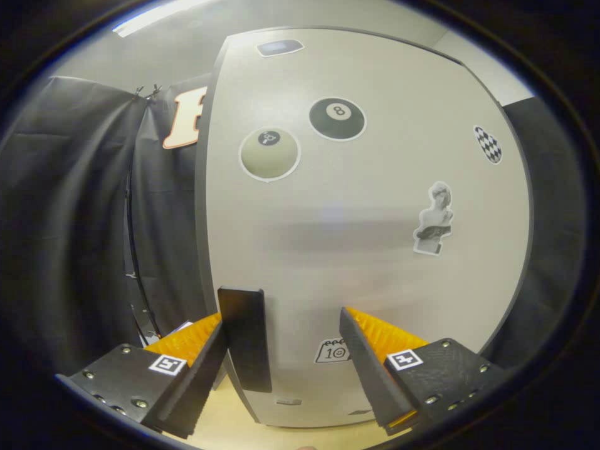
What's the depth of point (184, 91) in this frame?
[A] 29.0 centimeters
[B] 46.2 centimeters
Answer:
[B] 46.2 centimeters
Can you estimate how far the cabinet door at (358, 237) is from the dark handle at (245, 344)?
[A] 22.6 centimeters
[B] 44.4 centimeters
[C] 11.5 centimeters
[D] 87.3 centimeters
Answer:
[C] 11.5 centimeters
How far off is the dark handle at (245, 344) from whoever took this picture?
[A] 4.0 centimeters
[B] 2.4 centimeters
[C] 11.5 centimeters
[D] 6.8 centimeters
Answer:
[C] 11.5 centimeters
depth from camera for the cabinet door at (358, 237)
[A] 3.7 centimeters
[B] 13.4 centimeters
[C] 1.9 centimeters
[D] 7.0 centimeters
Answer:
[B] 13.4 centimeters
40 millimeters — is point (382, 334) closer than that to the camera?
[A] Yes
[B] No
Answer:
[B] No
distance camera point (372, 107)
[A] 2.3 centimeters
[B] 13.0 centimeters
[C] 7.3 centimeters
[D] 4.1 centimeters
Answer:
[B] 13.0 centimeters
